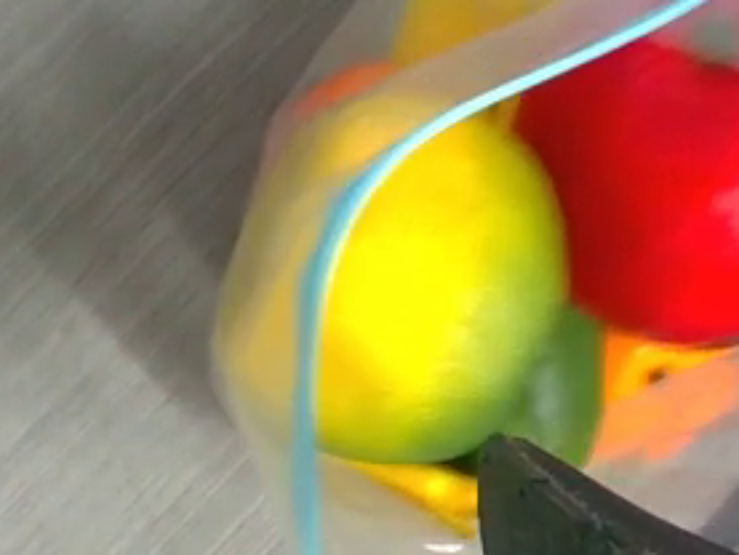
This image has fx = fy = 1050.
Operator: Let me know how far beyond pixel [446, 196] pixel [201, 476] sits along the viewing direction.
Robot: approximately 15 cm
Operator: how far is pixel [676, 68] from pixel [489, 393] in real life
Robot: approximately 7 cm
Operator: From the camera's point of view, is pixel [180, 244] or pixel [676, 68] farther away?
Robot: pixel [180, 244]
